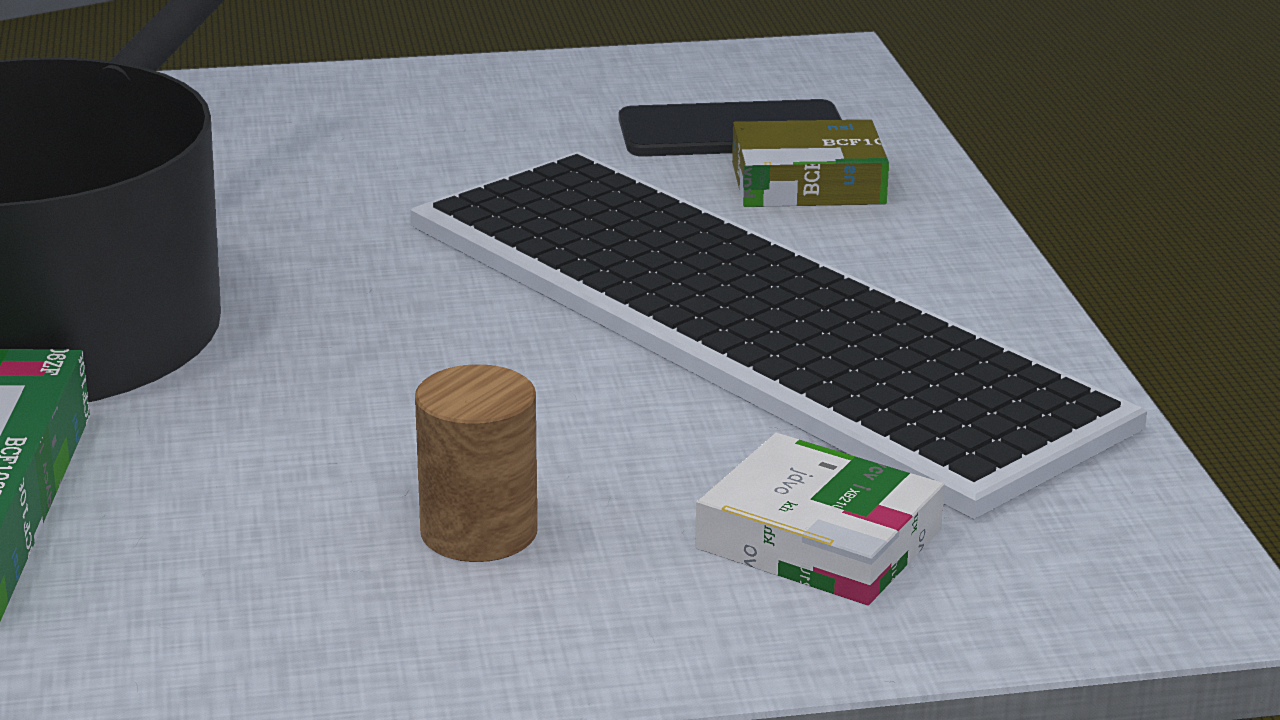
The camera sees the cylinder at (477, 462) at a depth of 1.07 m.
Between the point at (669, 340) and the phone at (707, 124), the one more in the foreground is the point at (669, 340).
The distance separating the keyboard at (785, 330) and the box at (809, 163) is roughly 0.20 m.
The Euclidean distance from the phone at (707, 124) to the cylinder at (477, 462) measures 0.52 m.
